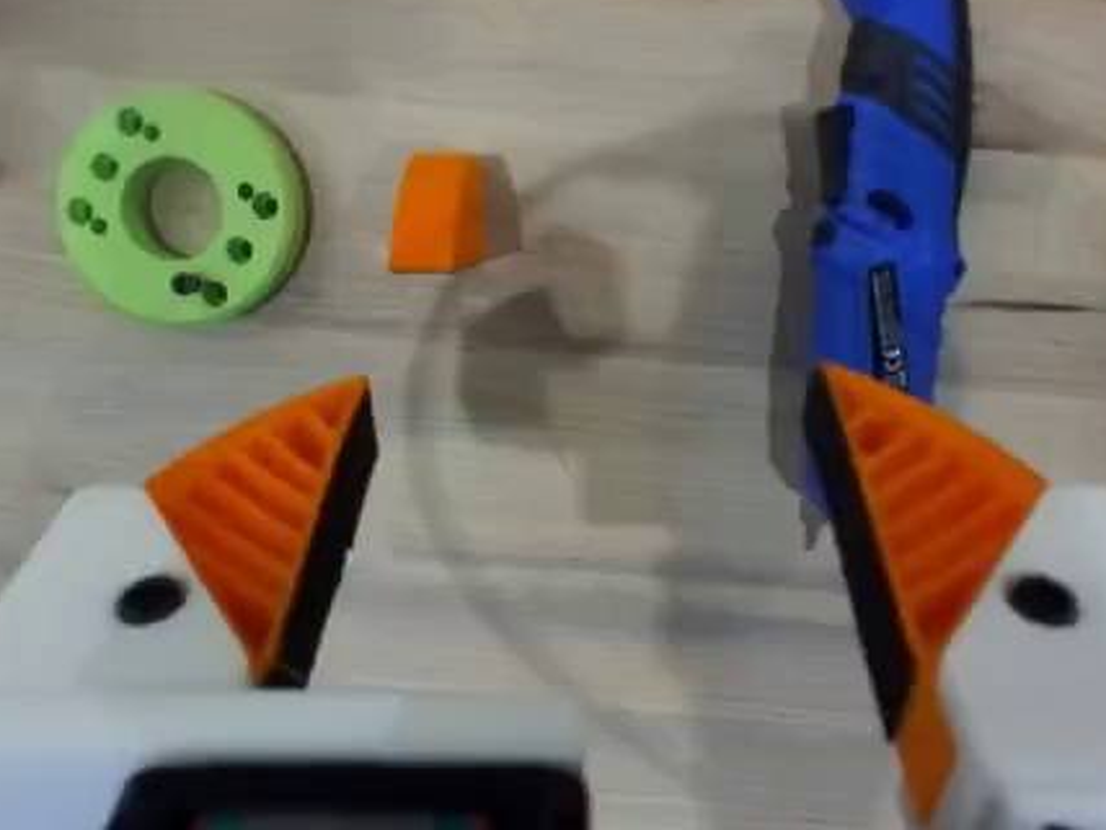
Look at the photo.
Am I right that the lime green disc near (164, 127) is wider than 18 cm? nope
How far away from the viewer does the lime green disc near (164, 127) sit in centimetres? Estimated at 34.5 cm.
